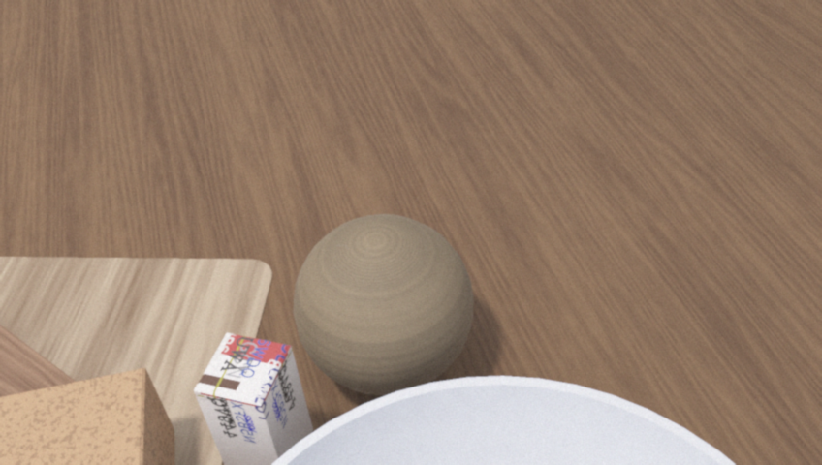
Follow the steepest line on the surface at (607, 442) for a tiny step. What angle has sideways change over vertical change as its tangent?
Approx. 16 deg.
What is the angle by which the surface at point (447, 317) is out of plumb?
Approx. 25 deg.
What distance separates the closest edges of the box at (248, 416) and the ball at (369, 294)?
Approx. 11 millimetres.
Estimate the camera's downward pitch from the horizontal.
Approx. 44 deg.
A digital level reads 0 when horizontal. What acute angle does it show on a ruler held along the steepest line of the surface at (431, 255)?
Approx. 37 deg.
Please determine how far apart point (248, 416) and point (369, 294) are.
Approx. 47 millimetres.
